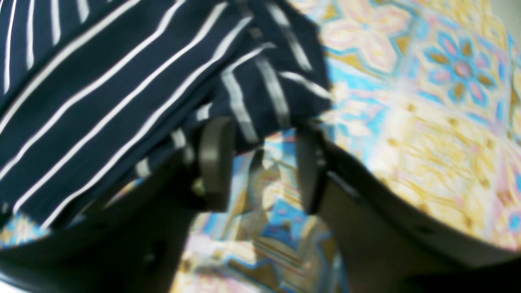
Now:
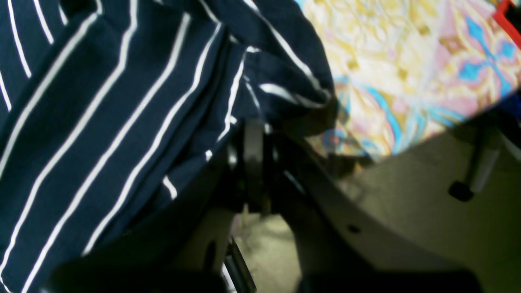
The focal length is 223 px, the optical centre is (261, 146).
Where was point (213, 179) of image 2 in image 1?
on the gripper
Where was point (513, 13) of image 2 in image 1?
out of view
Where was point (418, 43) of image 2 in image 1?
[480, 194]
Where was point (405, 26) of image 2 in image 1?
[469, 177]
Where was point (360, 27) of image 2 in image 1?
[430, 172]
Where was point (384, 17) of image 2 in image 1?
[451, 167]
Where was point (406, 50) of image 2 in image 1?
[470, 199]
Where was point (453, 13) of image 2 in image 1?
[509, 170]
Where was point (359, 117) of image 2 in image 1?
hidden
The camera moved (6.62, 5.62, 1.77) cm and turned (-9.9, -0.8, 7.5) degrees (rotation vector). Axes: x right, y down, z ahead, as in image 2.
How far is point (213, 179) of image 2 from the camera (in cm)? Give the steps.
Same point in image 1: it moves with the camera, so can't triangulate
Depth by eye: about 7.8 cm
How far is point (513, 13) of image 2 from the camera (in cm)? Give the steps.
Same point in image 1: out of view, so can't triangulate
Depth by eye: about 15.4 cm
